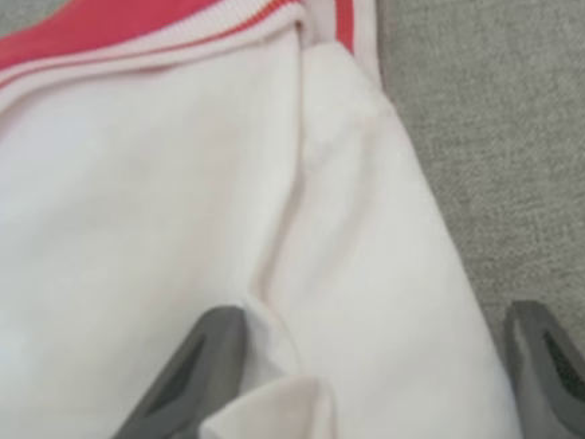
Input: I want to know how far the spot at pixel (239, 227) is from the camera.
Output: 4.4 in
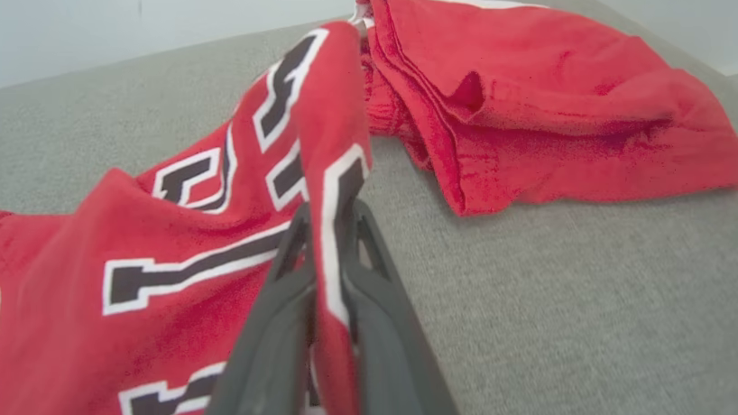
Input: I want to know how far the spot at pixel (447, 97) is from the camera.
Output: 7.3 in
